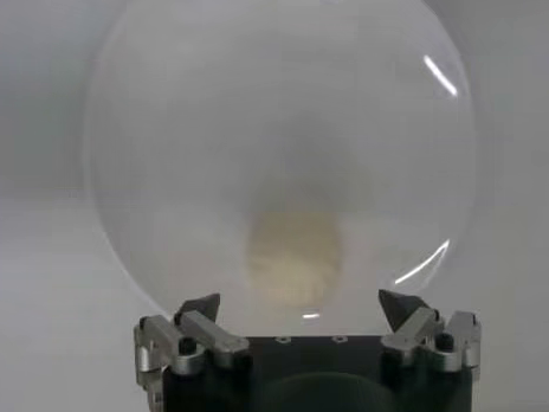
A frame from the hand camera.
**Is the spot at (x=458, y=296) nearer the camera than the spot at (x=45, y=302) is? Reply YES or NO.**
NO

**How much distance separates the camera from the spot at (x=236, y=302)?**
31.7 centimeters

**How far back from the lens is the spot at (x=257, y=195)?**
31.4 centimeters

